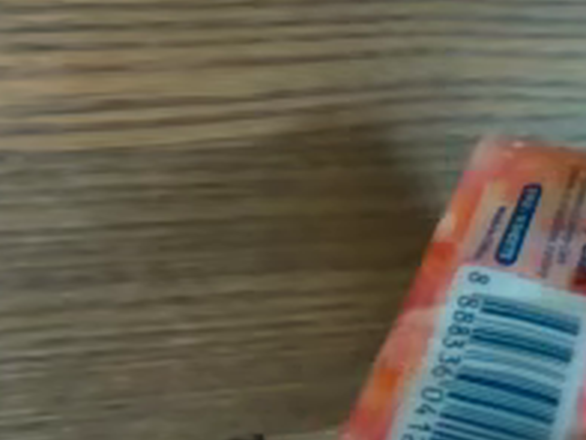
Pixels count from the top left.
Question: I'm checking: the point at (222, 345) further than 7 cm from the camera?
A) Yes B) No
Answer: A

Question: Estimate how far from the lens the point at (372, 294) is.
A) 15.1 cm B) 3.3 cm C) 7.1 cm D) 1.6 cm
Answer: A

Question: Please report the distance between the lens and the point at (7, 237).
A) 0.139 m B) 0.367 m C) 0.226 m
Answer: A

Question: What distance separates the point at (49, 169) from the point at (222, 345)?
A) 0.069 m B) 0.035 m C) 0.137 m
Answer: B

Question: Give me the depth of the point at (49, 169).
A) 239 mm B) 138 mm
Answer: B

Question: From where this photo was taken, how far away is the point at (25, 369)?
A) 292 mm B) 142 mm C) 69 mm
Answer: B

